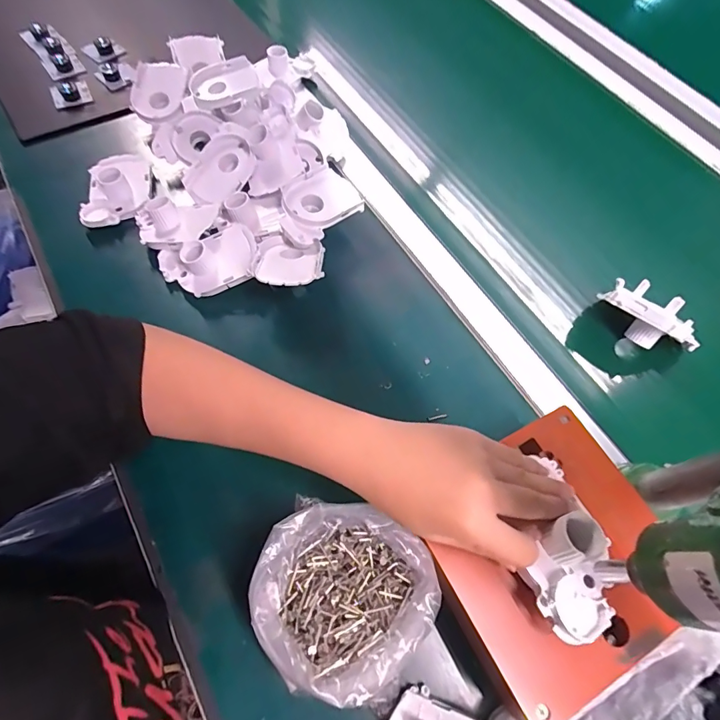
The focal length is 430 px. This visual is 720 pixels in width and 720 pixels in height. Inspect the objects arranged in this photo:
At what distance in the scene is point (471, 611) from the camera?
28.1cm

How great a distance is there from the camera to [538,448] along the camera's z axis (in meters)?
0.324

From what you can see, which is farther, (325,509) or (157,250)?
(157,250)

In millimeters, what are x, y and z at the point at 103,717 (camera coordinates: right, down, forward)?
(-115, 161, 195)

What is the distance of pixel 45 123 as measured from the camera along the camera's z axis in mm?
558

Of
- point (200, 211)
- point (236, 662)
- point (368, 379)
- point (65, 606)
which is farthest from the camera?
point (200, 211)

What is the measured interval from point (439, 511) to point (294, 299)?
27.2 centimetres

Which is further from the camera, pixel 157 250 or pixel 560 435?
pixel 157 250

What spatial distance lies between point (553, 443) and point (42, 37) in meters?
0.782

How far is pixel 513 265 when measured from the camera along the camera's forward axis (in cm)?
47.1

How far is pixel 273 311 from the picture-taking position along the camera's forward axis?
1.439 feet

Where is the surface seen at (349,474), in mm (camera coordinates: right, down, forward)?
(-7, 72, 272)

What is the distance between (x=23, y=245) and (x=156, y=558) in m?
0.584

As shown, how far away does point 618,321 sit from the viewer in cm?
46.8

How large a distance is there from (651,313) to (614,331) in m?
0.067

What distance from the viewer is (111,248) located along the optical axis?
466 mm

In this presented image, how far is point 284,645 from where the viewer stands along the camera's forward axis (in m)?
0.241

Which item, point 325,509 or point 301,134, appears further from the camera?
point 301,134

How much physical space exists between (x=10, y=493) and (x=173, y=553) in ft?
0.413

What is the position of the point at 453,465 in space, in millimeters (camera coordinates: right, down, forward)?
(54, 61, 253)

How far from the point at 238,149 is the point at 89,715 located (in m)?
0.488

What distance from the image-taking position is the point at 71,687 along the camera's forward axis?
0.192 metres

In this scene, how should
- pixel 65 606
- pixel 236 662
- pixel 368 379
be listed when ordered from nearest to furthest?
1. pixel 65 606
2. pixel 236 662
3. pixel 368 379
